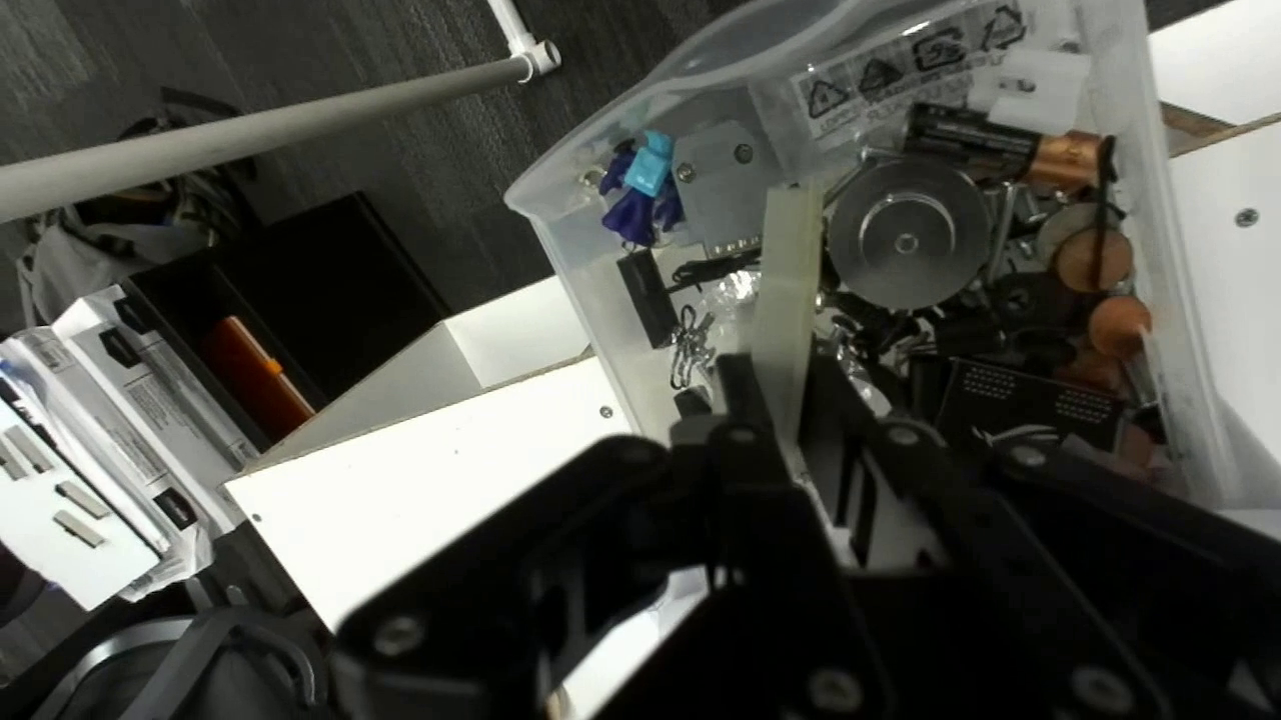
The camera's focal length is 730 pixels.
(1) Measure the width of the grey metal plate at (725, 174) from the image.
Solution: Approx. 2.9 cm.
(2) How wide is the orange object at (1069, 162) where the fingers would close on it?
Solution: Approx. 1.6 cm.
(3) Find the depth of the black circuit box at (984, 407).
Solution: Approx. 21.7 cm.
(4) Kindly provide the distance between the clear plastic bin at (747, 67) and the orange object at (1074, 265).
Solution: Approx. 10.6 cm.
